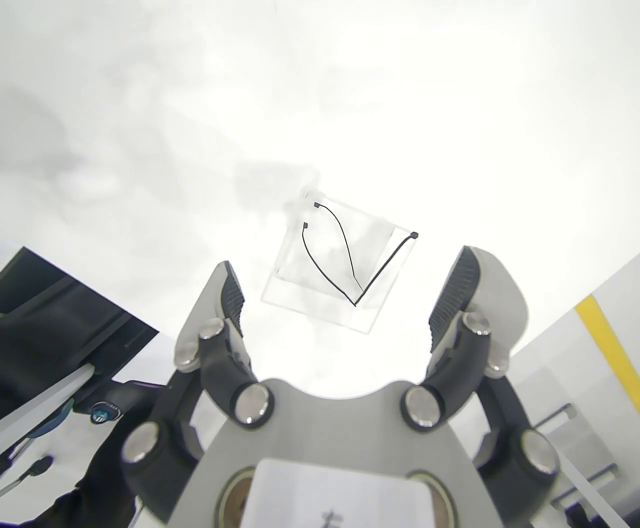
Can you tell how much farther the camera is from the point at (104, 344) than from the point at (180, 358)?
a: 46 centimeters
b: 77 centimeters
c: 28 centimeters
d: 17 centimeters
a
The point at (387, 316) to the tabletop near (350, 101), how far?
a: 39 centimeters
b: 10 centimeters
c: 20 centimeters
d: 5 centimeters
c
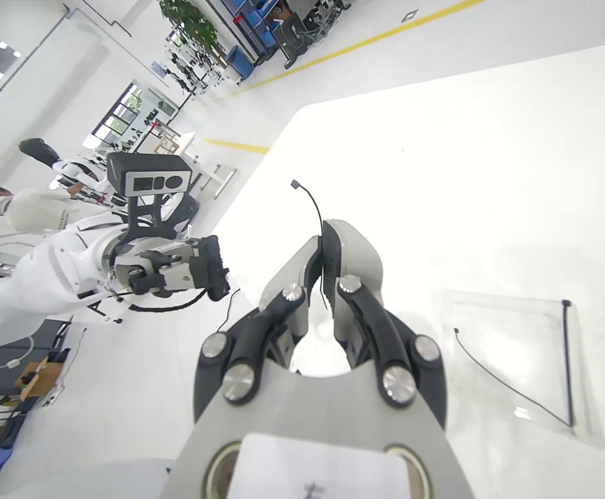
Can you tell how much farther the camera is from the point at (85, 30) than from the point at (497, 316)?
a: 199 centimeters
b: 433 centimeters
b
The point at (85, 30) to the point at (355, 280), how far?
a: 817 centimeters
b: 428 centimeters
a
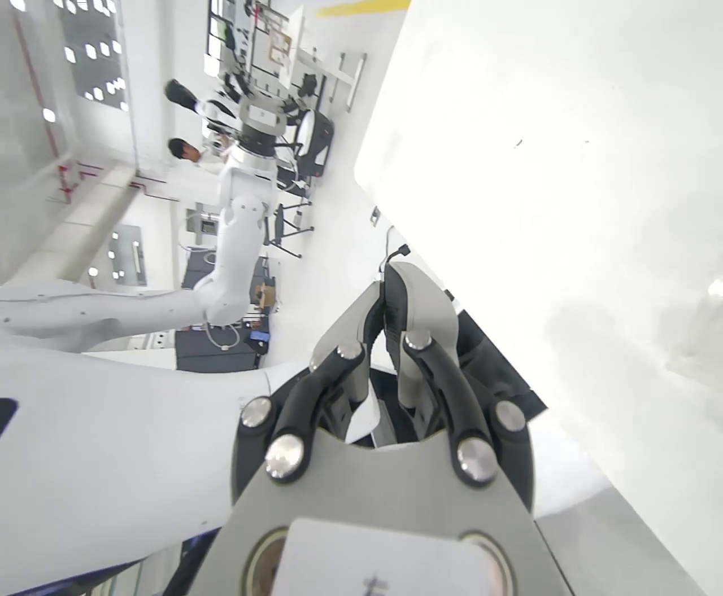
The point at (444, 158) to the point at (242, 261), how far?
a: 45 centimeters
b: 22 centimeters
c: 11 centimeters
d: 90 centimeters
a
